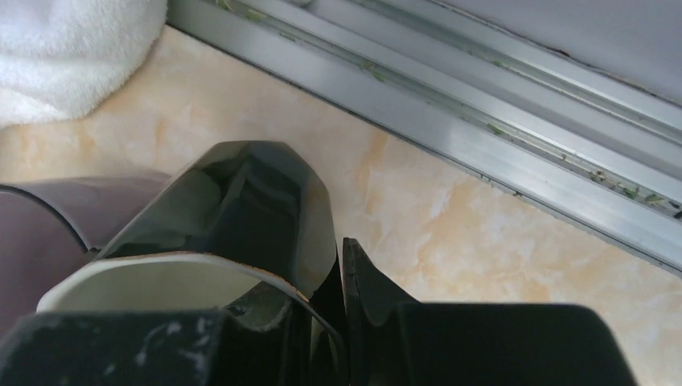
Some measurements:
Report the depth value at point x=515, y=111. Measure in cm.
18.4 centimetres
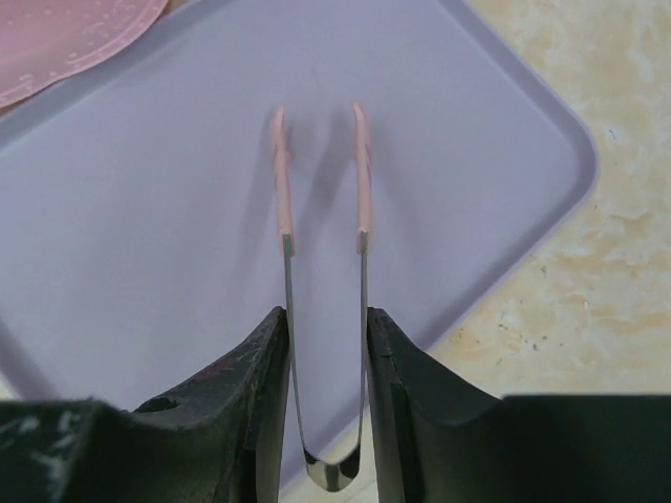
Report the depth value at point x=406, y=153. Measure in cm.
25.4 centimetres
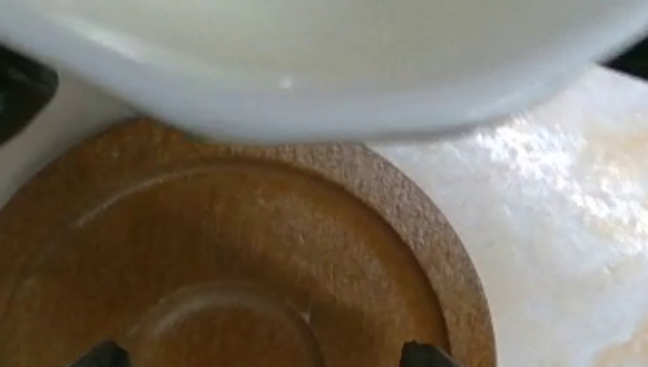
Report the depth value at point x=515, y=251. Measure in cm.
17.5 centimetres
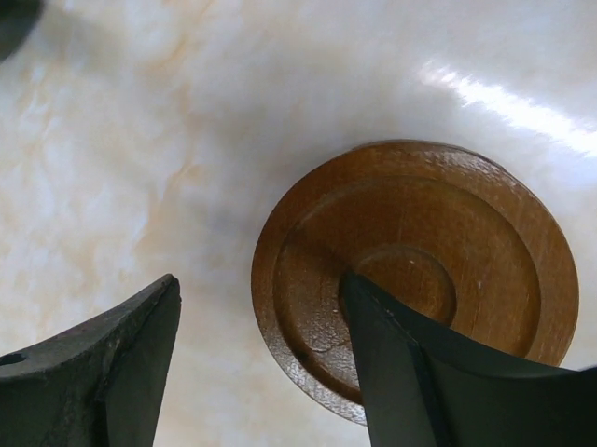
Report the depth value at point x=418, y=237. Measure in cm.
14.0 centimetres
